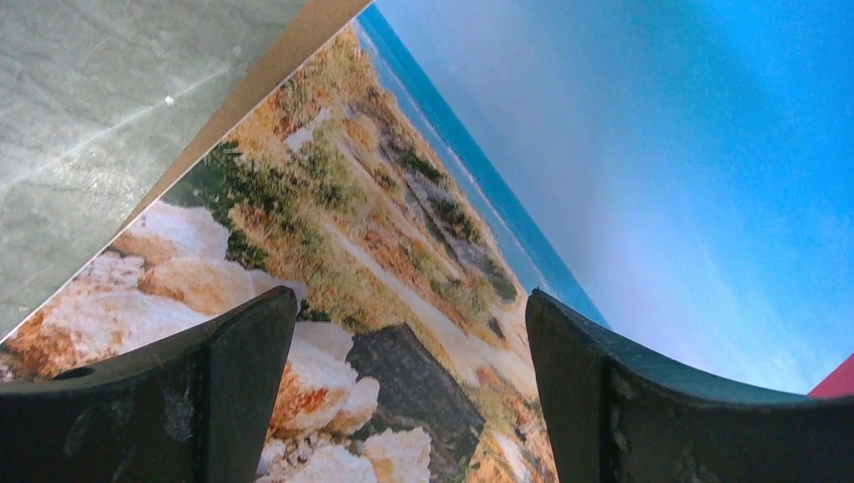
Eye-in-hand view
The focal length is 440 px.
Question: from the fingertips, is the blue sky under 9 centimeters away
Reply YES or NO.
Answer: NO

